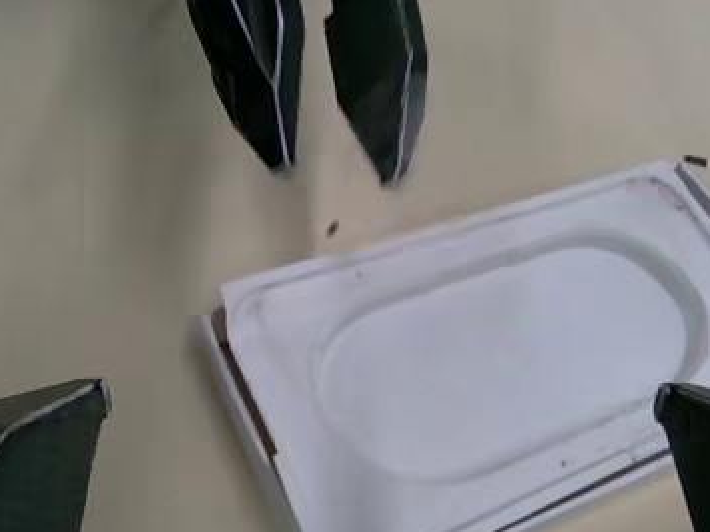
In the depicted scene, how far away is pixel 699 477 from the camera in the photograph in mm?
92

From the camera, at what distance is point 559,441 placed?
215mm

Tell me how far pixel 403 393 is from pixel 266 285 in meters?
0.054

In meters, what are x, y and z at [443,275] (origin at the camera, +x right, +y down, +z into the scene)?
(0.028, 0.003, 0.249)

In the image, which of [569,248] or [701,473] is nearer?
[701,473]

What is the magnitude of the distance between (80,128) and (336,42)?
13.2 centimetres

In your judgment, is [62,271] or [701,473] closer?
[701,473]

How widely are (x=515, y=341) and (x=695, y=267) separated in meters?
0.069

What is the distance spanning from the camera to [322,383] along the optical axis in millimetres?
224

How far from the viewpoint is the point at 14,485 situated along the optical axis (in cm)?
7.0

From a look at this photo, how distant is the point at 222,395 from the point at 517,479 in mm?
86

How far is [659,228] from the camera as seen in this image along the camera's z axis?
26.6 centimetres

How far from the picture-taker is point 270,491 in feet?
0.679

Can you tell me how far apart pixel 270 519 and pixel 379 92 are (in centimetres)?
11.2

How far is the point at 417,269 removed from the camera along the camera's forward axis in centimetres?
25.0

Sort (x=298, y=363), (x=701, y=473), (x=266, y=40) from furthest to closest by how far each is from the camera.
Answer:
1. (x=298, y=363)
2. (x=266, y=40)
3. (x=701, y=473)

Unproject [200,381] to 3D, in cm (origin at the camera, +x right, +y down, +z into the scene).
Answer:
(-4.5, 3.4, 22.7)

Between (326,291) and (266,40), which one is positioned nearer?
(266,40)

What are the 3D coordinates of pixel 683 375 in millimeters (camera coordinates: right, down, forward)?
(96, 32, 231)

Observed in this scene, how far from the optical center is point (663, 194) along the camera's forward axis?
27.6 centimetres

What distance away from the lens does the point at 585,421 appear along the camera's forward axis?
0.719 ft

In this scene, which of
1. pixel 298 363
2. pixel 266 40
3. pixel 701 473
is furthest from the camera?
pixel 298 363

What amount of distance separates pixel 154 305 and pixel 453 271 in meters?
0.094
